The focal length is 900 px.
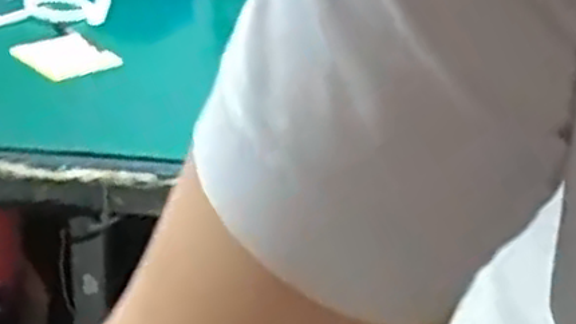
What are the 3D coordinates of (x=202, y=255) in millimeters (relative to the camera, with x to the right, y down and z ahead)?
(-22, 24, 236)

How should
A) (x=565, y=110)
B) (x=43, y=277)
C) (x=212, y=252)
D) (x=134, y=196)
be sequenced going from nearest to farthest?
(x=565, y=110) < (x=212, y=252) < (x=134, y=196) < (x=43, y=277)

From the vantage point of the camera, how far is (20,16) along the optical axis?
4.122ft

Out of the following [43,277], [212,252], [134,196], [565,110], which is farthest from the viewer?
[43,277]

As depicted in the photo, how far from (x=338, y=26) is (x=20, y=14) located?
3.806 ft

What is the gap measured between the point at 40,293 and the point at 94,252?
377 mm

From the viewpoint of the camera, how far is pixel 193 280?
235 millimetres

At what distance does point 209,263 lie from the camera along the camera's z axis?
0.235 m

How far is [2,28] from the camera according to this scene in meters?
1.188

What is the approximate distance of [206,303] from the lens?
23.2cm

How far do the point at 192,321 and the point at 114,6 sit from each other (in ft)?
3.875

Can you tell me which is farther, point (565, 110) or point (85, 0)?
point (85, 0)

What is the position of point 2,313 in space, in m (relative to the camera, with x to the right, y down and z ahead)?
(-0.426, 0.226, 1.360)

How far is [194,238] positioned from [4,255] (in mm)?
1118

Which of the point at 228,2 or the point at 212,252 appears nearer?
the point at 212,252

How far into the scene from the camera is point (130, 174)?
36.11 inches

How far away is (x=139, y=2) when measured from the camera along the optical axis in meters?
1.386

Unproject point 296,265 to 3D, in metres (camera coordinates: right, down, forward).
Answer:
(0.002, 0.024, 0.208)

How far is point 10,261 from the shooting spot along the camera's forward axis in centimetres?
129.4

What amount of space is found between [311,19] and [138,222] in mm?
781

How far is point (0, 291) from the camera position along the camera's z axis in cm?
133.8

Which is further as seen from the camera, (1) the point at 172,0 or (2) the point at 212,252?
(1) the point at 172,0
